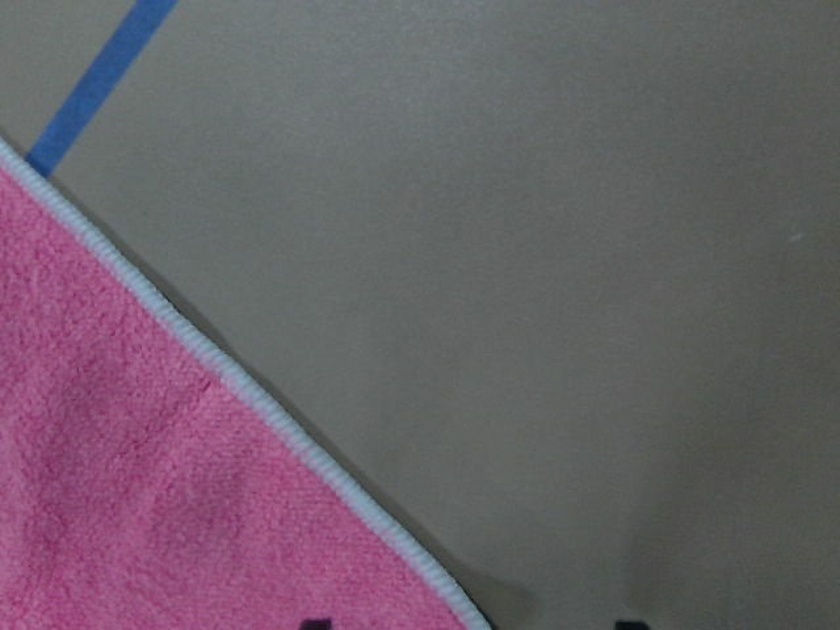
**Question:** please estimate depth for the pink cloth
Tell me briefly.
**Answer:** The pink cloth lies at roughly 18.5cm from the camera.

